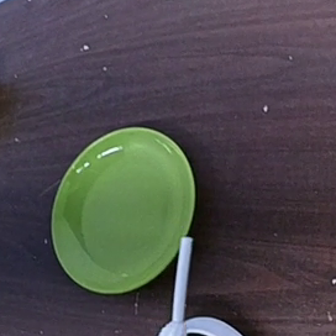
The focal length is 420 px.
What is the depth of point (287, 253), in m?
0.29
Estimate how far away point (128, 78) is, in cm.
42.7
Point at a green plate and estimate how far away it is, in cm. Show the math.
Location: (125, 210)
Edge pixels: (82, 287), (162, 134)
Size in pixels = √((162 - 82)² + (287 - 134)²) = 173 px
Actual size ≈ 15.0 cm
Depth = focal length · actual size / size in pixels = 420 · 15.0 / 173 = 36.4 cm
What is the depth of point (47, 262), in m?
0.42
